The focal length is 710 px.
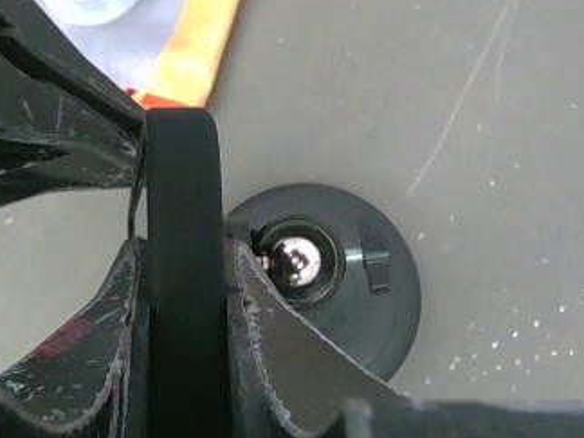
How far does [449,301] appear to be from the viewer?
0.375m

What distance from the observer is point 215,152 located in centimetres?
11.6

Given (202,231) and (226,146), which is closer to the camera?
(202,231)

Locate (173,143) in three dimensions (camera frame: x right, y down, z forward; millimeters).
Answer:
(-20, -13, 115)

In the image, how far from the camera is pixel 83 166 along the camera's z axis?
174 millimetres

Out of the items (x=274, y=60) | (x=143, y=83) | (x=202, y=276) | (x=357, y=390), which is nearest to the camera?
(x=357, y=390)

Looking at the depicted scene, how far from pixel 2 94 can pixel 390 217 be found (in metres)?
0.280

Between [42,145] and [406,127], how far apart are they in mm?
264

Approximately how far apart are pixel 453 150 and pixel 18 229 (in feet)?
0.784

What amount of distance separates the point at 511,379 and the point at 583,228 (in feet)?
0.287

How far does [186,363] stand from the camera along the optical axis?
11.3 centimetres

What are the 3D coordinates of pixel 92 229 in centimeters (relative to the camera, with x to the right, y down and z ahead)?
(-10.7, 0.6, 37.4)

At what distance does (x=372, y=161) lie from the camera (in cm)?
38.7

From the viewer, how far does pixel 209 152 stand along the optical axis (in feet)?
0.379

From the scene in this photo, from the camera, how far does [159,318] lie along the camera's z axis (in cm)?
11.2

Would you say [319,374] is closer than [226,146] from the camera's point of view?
Yes

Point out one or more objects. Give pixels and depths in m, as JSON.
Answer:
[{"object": "phone", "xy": [184, 154], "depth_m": 0.115}]

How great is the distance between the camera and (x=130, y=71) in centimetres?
37.3
